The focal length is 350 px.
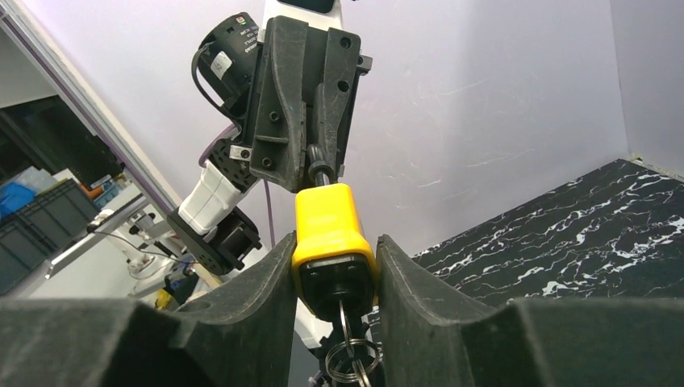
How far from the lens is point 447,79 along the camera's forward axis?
0.756 m

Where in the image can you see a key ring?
(348, 355)

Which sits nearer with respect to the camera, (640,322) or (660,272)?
(640,322)

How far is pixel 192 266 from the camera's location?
135.5 centimetres

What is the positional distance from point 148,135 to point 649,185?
1.062 m

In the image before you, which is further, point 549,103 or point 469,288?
point 549,103

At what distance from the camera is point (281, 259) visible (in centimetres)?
11.1

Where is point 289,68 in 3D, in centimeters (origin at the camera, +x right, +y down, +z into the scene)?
(-3.1, -7.6, 20.7)

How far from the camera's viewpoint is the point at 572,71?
0.767 m

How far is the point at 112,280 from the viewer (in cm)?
264.0

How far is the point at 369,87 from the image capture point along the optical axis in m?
0.751

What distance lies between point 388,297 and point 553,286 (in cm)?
66.1

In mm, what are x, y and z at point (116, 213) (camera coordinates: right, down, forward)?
(-583, 42, 894)

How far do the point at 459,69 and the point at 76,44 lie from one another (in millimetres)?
763

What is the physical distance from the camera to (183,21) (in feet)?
2.134

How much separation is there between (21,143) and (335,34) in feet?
11.635

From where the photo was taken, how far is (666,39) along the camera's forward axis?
637 millimetres

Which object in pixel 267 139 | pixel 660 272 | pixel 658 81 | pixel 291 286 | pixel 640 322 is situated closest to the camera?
pixel 640 322
